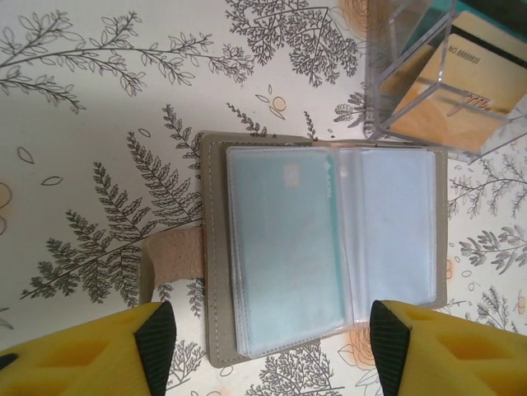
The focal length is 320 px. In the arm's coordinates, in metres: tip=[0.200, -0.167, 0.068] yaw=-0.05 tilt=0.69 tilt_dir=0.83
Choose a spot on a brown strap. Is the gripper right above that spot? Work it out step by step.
Brown strap: pixel (174, 251)
Where the gripper would land: (213, 283)
Offset right in the image ≈ -0.017 m
Offset up in the image ≈ 0.015 m
Image right, in the arm's axes = (cos(yaw), sin(yaw)) = (cos(-0.05), sin(-0.05)) = (0.999, -0.050)
Image up, in the arm's axes = (-sin(yaw), cos(yaw)) = (0.050, 0.999)
Move = offset right × image right + offset up × image up = -0.017 × (0.999, -0.050) + 0.015 × (0.050, 0.999) = (-0.016, 0.016) m
New position = tip + move = (0.200, -0.167) + (-0.016, 0.016) = (0.184, -0.151) m
Length of the move = √((-0.016)² + 0.016²) = 0.023 m
Lined up (within 0.02 m)? 0.023 ≥ 0.02, so no
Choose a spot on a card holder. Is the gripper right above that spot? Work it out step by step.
Card holder: pixel (333, 224)
Where the gripper would land: (213, 283)
Offset right in the image ≈ 0.061 m
Offset up in the image ≈ 0.025 m
Image right, in the arm's axes = (cos(yaw), sin(yaw)) = (cos(-0.05), sin(-0.05)) = (0.999, -0.050)
Image up, in the arm's axes = (-sin(yaw), cos(yaw)) = (0.050, 0.999)
Move = offset right × image right + offset up × image up = 0.061 × (0.999, -0.050) + 0.025 × (0.050, 0.999) = (0.062, 0.022) m
New position = tip + move = (0.200, -0.167) + (0.062, 0.022) = (0.262, -0.145) m
Length of the move = √(0.062² + 0.022²) = 0.066 m
Lined up (within 0.02 m)? 0.066 ≥ 0.02, so no
